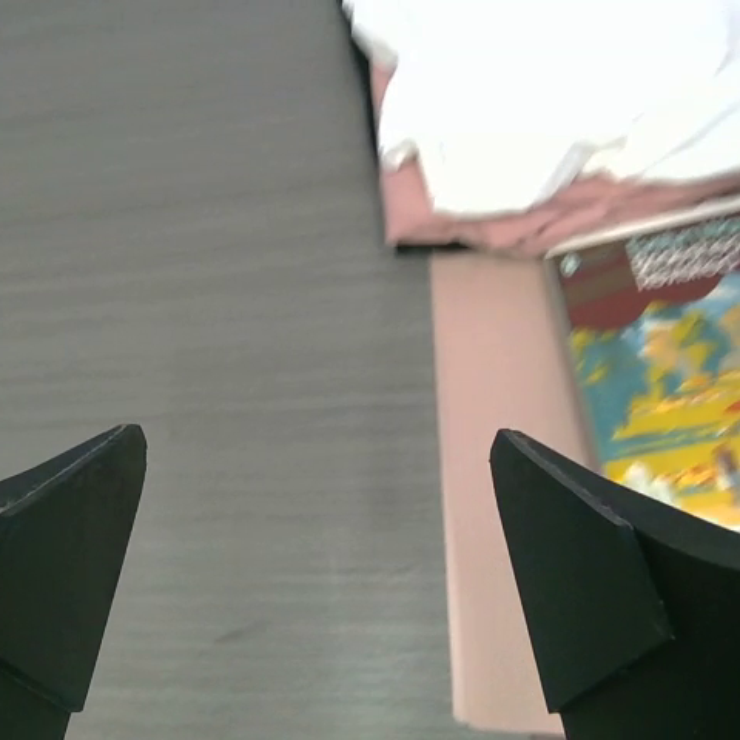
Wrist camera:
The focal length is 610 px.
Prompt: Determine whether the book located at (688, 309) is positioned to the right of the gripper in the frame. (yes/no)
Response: Yes

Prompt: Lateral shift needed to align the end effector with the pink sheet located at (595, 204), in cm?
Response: right by 15.2

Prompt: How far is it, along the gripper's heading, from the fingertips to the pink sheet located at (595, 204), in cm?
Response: 20.3

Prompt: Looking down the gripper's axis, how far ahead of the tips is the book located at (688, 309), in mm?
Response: 148

